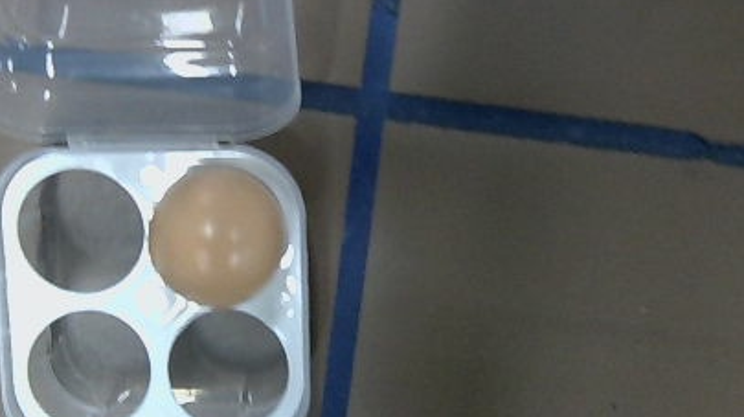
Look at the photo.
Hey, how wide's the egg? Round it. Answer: 0.04 m
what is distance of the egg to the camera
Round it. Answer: 0.25 m
